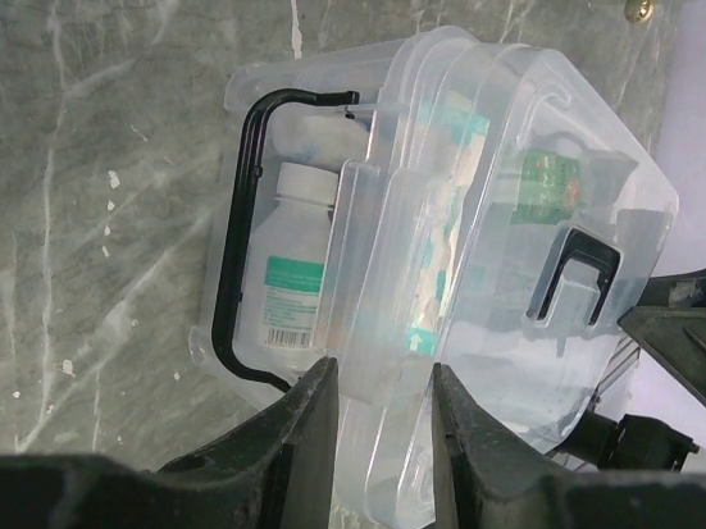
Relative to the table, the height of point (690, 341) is eighteen centimetres.
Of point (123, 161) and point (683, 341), point (683, 341) is higher.
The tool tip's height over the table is fifteen centimetres.
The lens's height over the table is twenty-four centimetres.
